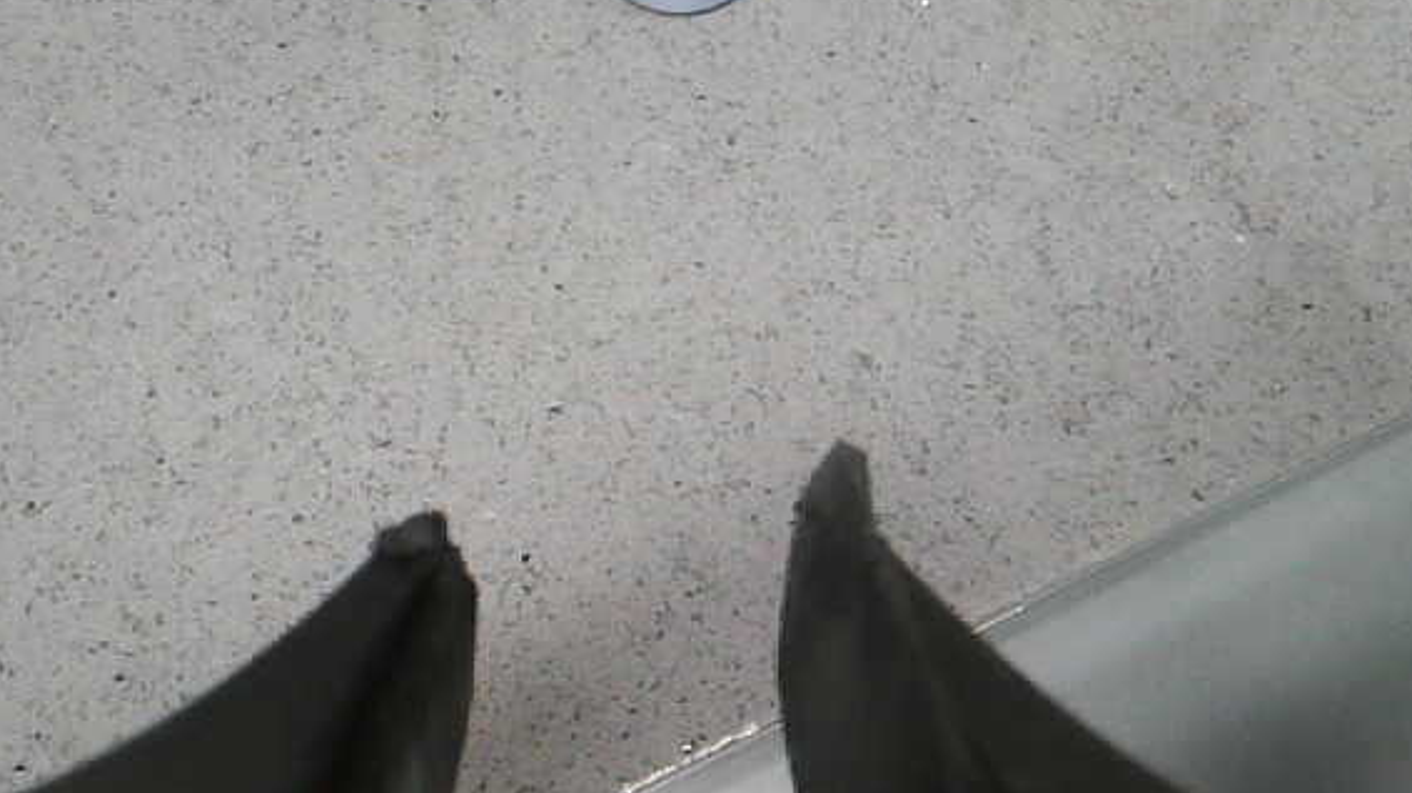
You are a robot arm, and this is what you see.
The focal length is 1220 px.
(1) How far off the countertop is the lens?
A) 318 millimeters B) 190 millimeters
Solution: A
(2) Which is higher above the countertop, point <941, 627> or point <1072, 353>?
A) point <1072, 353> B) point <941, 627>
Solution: B
